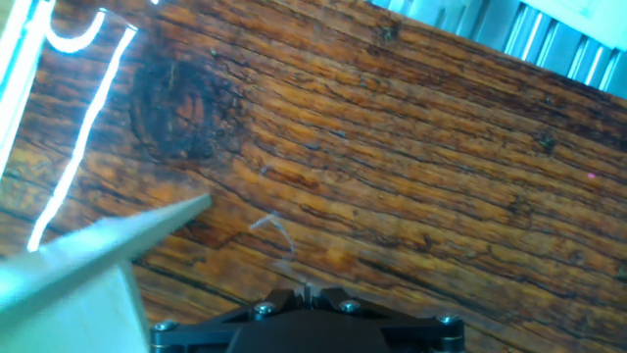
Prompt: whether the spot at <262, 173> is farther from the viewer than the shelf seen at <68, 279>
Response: yes

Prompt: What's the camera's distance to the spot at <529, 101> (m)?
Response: 0.494 metres

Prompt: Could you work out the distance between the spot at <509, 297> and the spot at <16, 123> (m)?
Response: 0.564 metres

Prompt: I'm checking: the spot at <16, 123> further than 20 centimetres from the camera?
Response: yes

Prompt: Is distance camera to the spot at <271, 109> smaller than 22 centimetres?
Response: no

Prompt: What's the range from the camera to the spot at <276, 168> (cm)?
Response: 47.9 centimetres

